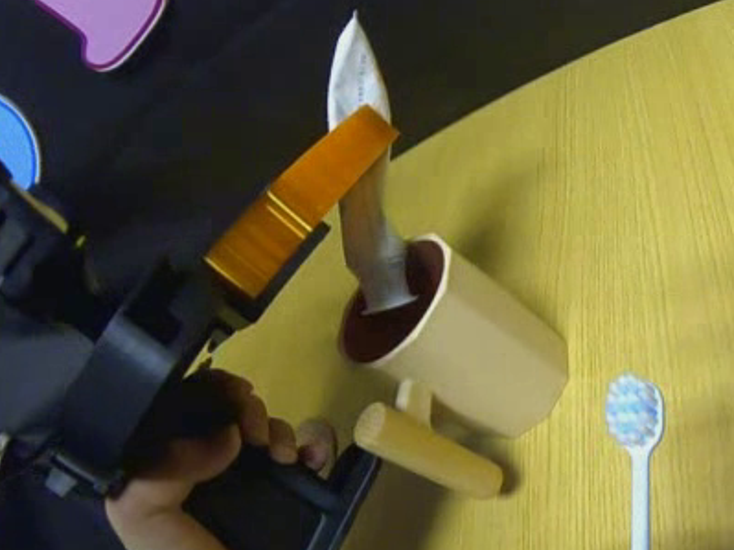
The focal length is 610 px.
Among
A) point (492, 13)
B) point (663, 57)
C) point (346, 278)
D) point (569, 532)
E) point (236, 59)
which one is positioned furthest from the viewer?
point (346, 278)

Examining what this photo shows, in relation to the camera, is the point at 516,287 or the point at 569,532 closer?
the point at 569,532

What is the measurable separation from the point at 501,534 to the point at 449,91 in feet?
1.507

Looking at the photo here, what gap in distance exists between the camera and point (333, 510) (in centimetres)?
22.6

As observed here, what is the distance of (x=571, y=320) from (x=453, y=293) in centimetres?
9.7

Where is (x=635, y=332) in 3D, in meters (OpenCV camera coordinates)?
(0.137, 0.032, 0.280)

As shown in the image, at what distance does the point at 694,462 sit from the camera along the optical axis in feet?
0.695

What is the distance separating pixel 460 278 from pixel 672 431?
0.414ft

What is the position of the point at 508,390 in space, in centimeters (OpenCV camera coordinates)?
(7.0, 6.5, 28.4)

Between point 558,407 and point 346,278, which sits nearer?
point 558,407

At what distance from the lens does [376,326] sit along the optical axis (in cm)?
31.2

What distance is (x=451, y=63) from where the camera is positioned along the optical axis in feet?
1.739

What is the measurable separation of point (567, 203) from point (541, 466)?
8.26 inches

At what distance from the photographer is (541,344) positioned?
294mm

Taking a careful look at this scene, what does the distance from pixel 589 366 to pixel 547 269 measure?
95 millimetres

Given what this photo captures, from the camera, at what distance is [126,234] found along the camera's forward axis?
770 millimetres

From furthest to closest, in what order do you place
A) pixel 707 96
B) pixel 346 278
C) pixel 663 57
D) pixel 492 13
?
pixel 346 278, pixel 492 13, pixel 663 57, pixel 707 96

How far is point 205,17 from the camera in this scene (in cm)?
47.9

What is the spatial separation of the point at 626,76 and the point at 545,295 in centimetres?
24.8

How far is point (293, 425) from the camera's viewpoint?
1.680ft

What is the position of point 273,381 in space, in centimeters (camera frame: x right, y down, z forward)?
(-10.0, 11.6, 59.5)

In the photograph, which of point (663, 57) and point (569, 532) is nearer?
point (569, 532)

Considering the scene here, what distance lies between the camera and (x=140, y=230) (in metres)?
0.765
